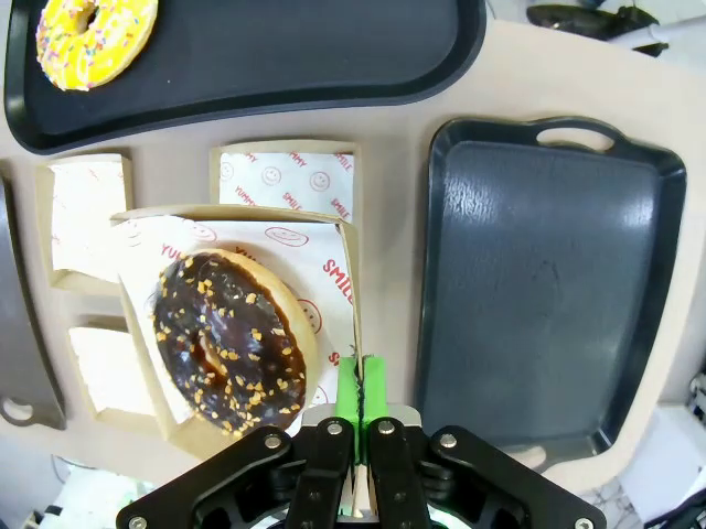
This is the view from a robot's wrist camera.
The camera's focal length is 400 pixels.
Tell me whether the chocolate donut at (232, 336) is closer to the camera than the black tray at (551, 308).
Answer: Yes.
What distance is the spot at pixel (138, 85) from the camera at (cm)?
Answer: 31.3 centimeters.
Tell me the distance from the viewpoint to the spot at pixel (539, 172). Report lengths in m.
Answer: 0.339 meters.
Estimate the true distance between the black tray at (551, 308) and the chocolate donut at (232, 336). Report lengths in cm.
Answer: 34.5 centimeters.
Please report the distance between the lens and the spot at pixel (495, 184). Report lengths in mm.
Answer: 344 millimeters.
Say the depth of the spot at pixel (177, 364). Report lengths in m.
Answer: 0.153 meters.
